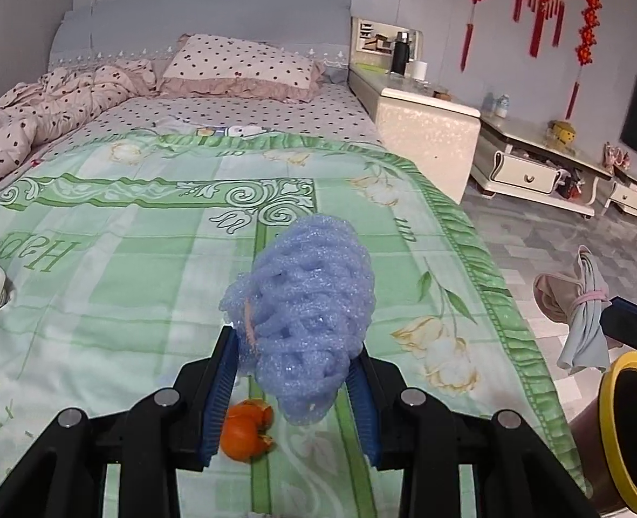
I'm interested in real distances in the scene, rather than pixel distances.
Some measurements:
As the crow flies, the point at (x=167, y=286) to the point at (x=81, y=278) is 137 millimeters.
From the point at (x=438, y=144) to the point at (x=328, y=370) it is 1346 millimeters.
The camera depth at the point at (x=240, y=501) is 218 millimeters.
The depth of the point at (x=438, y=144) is 1240 millimeters.
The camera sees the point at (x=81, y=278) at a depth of 380 millimeters.
